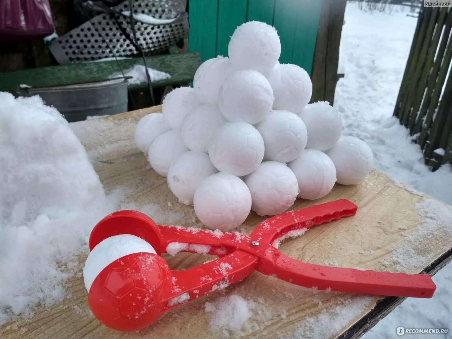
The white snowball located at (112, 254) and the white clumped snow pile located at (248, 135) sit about 25 cm from each other.
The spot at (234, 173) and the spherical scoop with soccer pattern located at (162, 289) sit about 21 cm from each other.
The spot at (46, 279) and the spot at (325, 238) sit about 35 cm from each other.
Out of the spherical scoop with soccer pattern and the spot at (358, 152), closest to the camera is the spherical scoop with soccer pattern.
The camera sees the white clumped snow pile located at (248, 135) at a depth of 66 cm.
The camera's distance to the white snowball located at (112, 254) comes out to 51 cm.
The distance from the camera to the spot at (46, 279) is 58 cm.
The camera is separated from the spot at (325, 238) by 66 cm.
